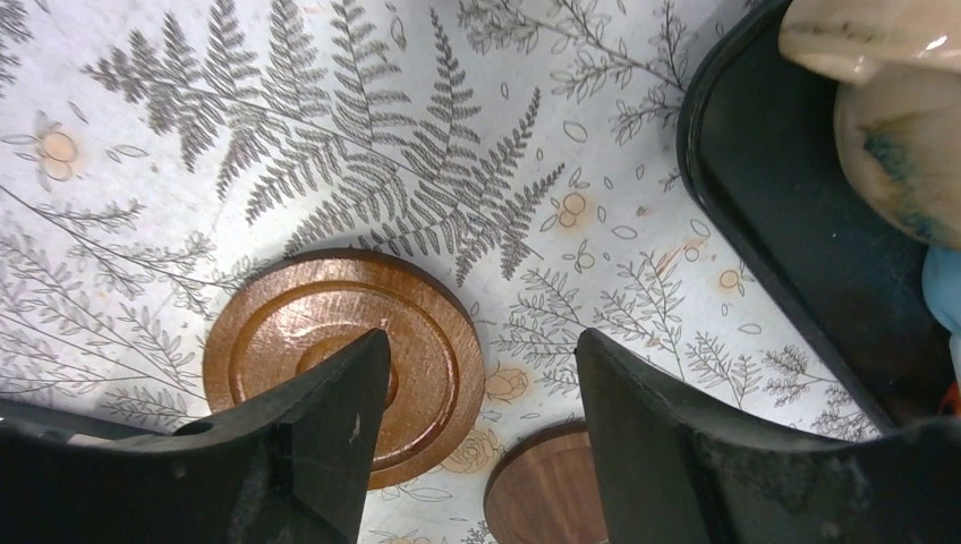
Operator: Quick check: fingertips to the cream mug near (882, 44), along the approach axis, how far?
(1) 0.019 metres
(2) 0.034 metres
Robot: (2)
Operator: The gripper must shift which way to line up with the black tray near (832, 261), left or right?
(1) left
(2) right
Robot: (2)
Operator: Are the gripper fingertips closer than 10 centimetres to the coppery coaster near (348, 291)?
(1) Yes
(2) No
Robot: (1)
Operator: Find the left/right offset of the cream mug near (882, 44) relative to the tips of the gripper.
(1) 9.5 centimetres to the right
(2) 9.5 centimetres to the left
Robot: (1)
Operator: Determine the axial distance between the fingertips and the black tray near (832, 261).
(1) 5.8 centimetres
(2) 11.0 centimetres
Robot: (1)
